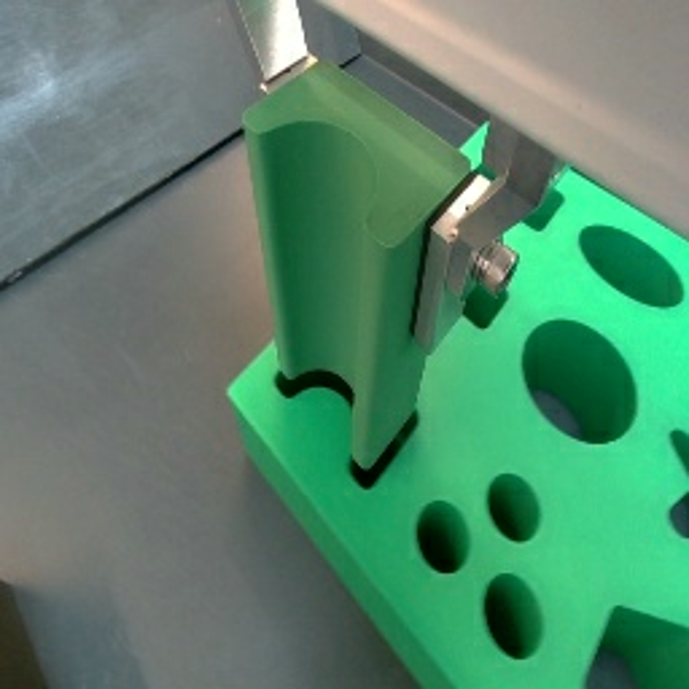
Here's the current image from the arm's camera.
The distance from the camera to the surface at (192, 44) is 13.8 inches.
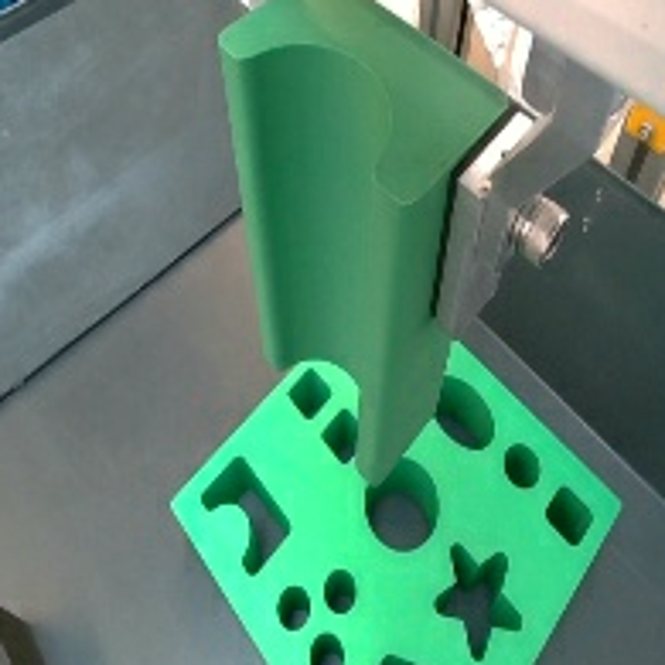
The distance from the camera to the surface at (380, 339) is 5.2 inches.
